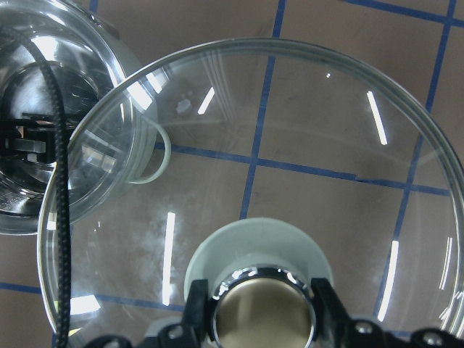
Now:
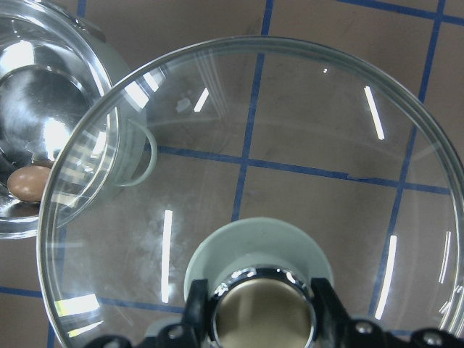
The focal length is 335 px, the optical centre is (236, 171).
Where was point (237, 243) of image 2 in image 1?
moved
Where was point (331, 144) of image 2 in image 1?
[340, 145]
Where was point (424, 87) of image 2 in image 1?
[432, 92]
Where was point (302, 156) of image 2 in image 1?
[311, 157]
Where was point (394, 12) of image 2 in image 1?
[405, 16]
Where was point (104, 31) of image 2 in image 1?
[116, 28]
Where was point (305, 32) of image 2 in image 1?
[316, 33]
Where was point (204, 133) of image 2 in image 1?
[215, 132]
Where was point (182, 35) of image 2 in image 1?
[194, 34]
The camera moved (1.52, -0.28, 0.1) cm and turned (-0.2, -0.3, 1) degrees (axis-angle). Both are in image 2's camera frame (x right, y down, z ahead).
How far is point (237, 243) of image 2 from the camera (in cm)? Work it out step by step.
In image 1: it moved, so can't triangulate
Depth ≈ 15.1 cm
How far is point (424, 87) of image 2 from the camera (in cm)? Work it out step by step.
In image 1: (432, 92)
Lens distortion: small
Corrected for the turn = (432, 92) rotated by (0.2, 0.3, -1) degrees = (433, 87)
Disparity in x = 433 - 424 = 9 px, too small to triangulate
Depth ≈ 47.3 cm
